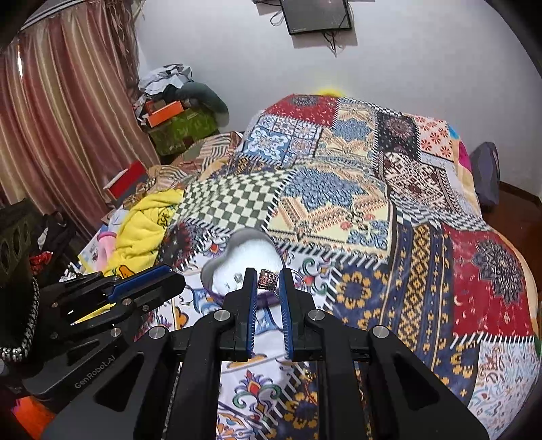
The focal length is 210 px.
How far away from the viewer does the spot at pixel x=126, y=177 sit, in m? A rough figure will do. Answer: about 1.03 m
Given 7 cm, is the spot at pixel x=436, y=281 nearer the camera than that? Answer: no
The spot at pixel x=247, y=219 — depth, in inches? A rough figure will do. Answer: about 13 in
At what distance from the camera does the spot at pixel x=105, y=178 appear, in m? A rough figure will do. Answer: about 1.39 m
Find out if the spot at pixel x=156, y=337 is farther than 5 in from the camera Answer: no
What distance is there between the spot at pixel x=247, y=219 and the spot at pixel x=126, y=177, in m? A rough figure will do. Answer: about 1.10 m
